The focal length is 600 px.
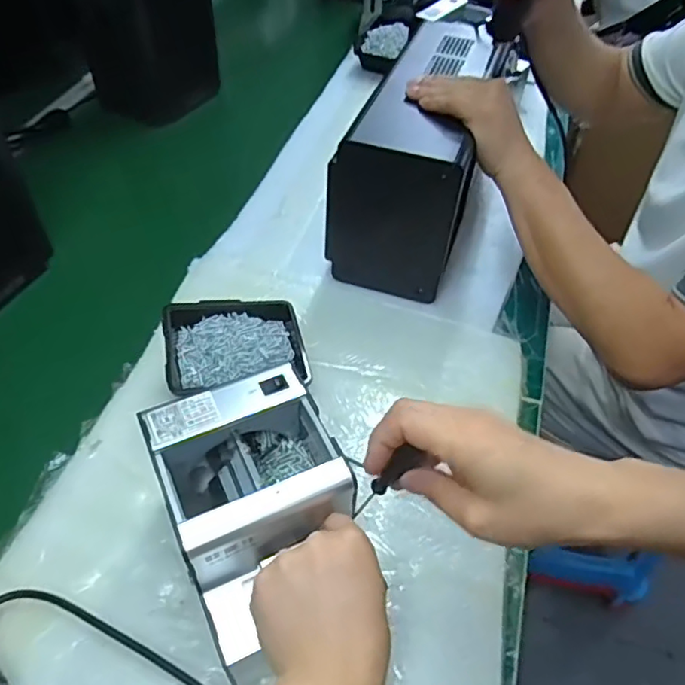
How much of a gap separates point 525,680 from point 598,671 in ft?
0.501

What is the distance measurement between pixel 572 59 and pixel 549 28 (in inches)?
2.72

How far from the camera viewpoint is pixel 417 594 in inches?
19.92

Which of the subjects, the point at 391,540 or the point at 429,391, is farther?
the point at 429,391

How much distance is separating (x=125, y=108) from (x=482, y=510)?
3.154 ft

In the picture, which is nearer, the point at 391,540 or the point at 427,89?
the point at 391,540

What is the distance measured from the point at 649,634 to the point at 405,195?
1107 millimetres

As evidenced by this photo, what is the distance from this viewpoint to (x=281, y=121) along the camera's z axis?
1.138m

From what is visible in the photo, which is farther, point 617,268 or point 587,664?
point 587,664

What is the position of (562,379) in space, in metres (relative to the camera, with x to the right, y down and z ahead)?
(0.334, 0.057, 0.912)

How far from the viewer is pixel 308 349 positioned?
69.0cm

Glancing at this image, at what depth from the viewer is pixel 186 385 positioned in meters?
0.572

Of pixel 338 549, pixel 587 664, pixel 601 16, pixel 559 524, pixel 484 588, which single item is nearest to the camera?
pixel 559 524

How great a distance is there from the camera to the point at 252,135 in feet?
3.655

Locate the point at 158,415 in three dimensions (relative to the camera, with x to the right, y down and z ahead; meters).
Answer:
(-0.136, 0.054, 0.437)

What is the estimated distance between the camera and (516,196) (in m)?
0.642

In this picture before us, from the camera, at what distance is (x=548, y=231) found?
2.048ft

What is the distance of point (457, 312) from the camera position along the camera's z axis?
72.9cm

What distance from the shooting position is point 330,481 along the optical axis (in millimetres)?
410

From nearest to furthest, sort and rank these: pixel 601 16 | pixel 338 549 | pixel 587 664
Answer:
1. pixel 338 549
2. pixel 587 664
3. pixel 601 16

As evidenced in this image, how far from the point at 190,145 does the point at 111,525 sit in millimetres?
705

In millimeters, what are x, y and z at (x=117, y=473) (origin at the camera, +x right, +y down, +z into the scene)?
(-214, 124, 560)

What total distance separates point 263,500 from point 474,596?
227 millimetres
